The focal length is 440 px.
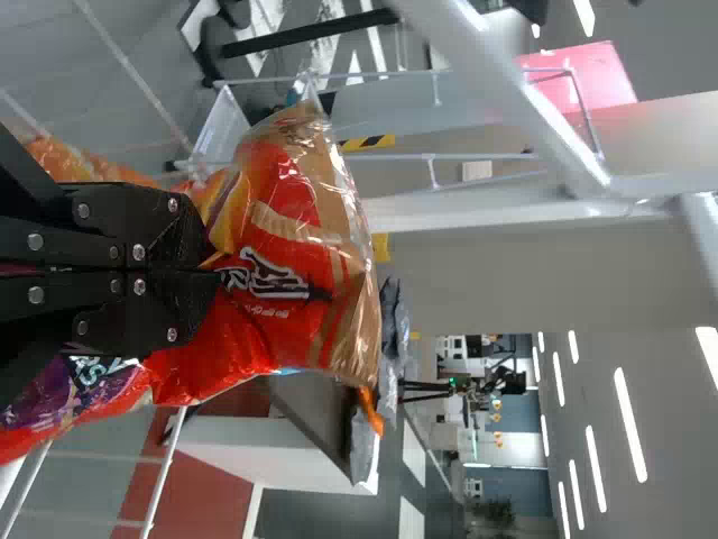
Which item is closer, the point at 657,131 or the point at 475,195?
the point at 475,195

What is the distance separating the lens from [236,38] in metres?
2.255

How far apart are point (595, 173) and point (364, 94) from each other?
93.94 inches

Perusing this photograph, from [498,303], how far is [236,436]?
1.219m

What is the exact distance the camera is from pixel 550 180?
0.236 meters

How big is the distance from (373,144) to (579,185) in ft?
6.706

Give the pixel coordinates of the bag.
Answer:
(302, 247)

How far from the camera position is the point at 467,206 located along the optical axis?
24.5 cm

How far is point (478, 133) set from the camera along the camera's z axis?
6.490ft

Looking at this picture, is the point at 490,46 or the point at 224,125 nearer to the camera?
the point at 490,46

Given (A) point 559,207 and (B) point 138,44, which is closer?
(A) point 559,207

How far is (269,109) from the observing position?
8.376 ft

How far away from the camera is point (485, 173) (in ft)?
6.206

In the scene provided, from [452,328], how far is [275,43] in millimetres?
1615

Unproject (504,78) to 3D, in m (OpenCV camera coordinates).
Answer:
(0.056, -0.076, 0.176)

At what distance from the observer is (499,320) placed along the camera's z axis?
208.8 cm

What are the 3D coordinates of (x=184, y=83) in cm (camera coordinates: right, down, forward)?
(-78.6, -80.5, 192.3)

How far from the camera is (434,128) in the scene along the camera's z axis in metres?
2.075
